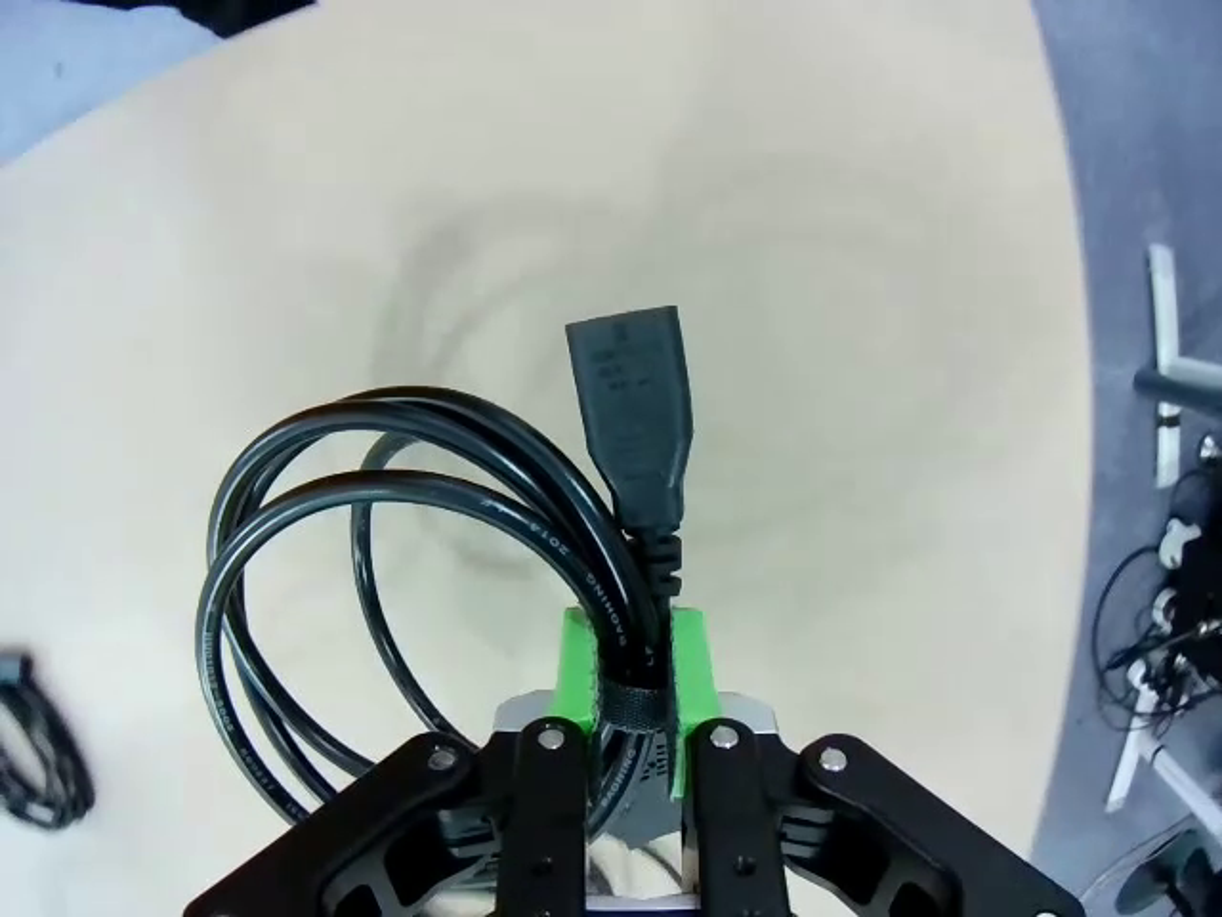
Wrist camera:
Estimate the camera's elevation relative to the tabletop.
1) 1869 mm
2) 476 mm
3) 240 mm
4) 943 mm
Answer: 3
